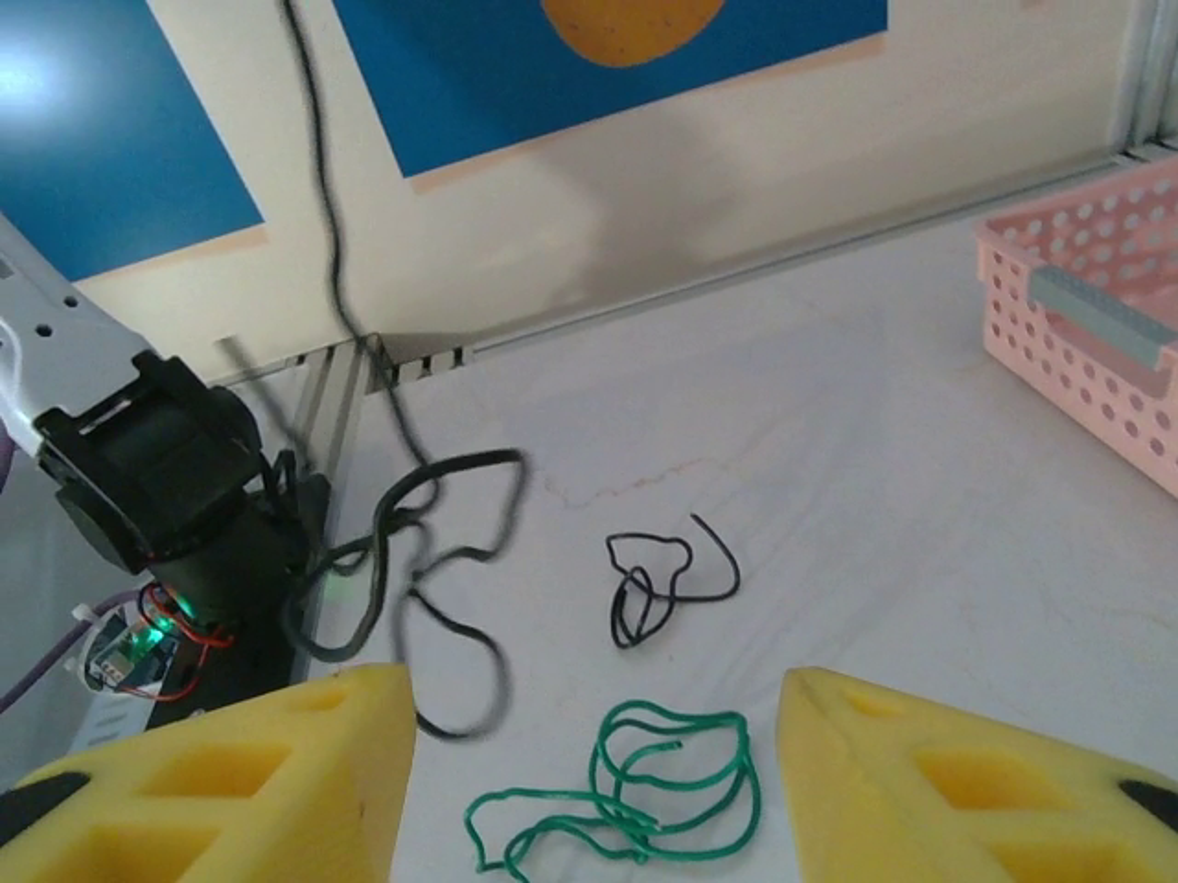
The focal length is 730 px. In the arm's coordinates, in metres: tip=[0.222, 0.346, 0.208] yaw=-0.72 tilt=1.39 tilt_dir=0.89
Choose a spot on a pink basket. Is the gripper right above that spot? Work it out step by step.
Pink basket: at (1101, 372)
Going straight down, the gripper lands: below the image
Offset right in the image ≈ 0.209 m
Offset up in the image ≈ 0.234 m
Image right, in the arm's axes = (cos(yaw), sin(yaw)) = (cos(-0.72), sin(-0.72)) = (0.752, -0.659)
Image up, in the arm's axes = (-sin(yaw), cos(yaw)) = (0.659, 0.752)
Move = offset right * image right + offset up * image up = 0.209 * (0.752, -0.659) + 0.234 * (0.659, 0.752) = (0.311, 0.038) m
New position = tip + move = (0.222, 0.346) + (0.311, 0.038) = (0.533, 0.384) m
Length of the move = sqrt(0.311^2 + 0.038^2) = 0.313 m
Lined up (within 0.02 m)? 0.313 >= 0.02, so no
